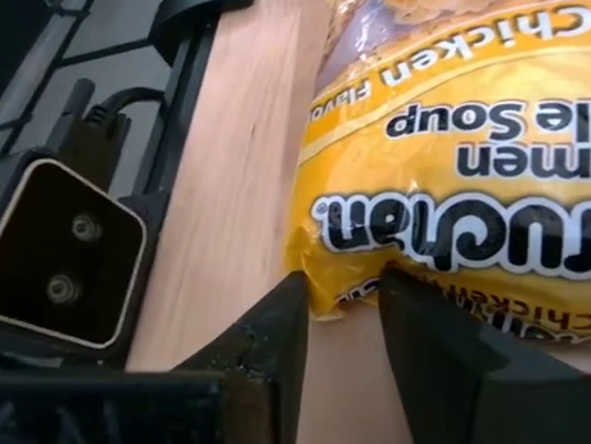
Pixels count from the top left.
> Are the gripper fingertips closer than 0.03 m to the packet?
No
